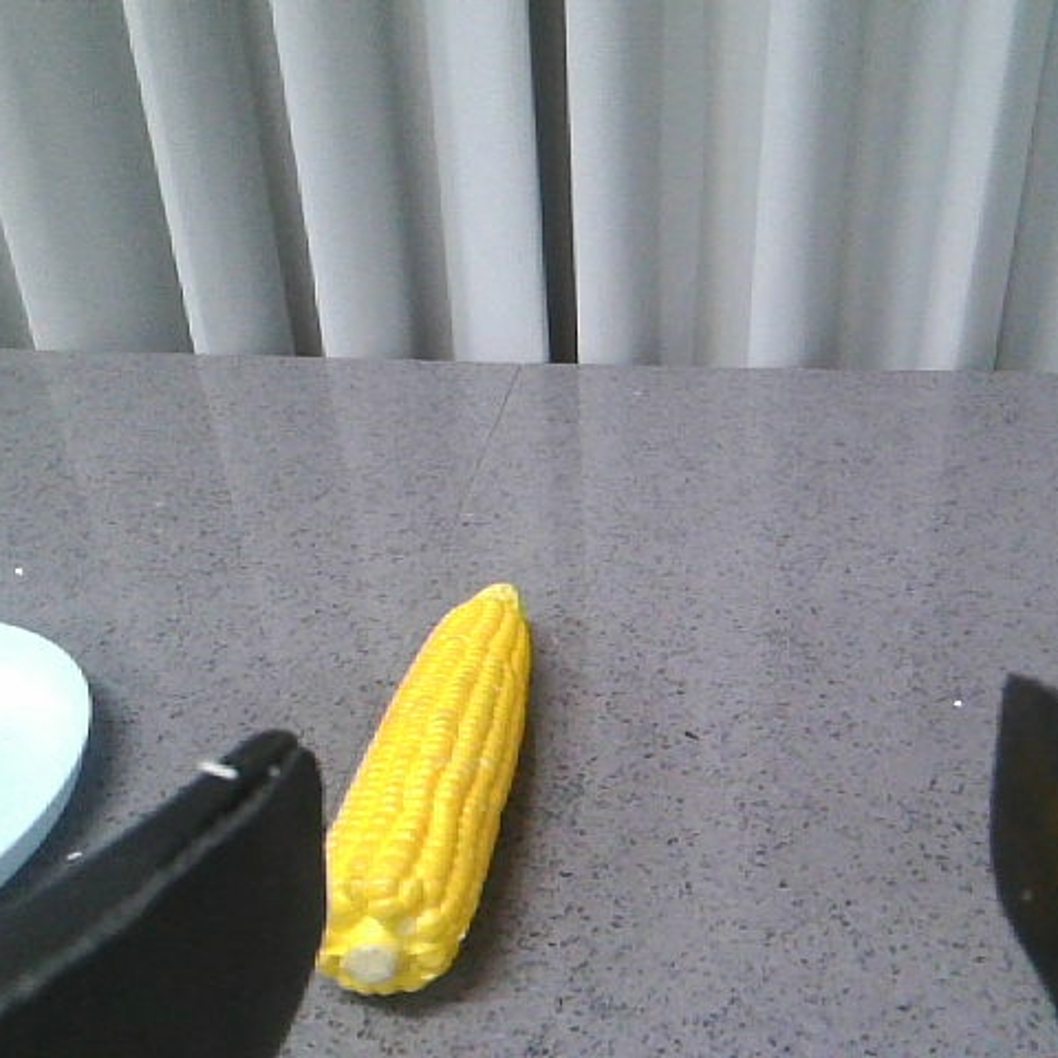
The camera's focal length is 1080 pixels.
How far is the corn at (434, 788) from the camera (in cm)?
32.8
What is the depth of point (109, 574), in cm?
51.0
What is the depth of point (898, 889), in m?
0.349
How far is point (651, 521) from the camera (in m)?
0.549
